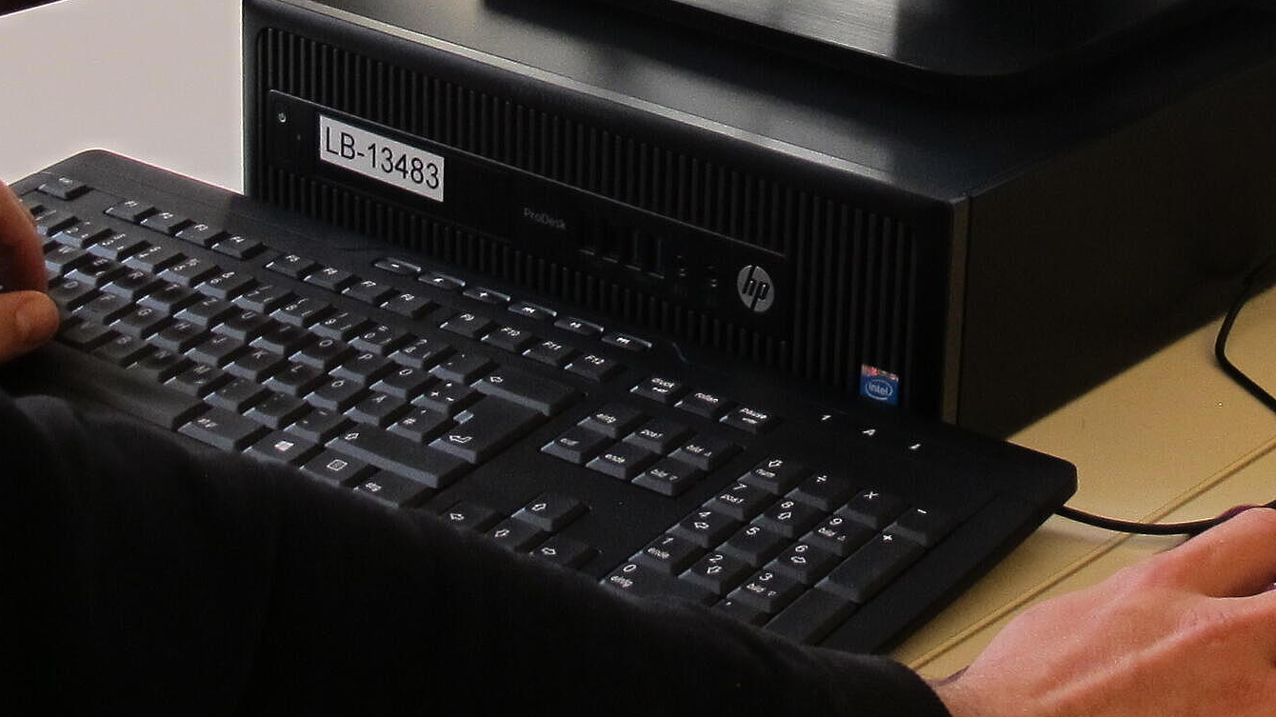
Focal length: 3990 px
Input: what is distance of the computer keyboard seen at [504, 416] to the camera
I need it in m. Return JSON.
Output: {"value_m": 1.29}
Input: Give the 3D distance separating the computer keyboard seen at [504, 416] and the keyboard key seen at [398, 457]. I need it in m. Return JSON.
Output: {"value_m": 0.04}
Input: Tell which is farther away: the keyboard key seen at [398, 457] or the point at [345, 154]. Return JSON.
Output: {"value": "point at [345, 154]"}
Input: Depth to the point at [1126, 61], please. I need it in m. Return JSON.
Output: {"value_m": 1.38}
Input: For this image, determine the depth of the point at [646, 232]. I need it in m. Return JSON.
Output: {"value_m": 1.37}
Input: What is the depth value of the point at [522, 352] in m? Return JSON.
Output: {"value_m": 1.33}
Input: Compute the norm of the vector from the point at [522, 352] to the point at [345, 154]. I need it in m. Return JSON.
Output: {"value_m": 0.16}
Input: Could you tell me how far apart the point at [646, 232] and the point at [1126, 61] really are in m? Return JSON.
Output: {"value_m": 0.18}
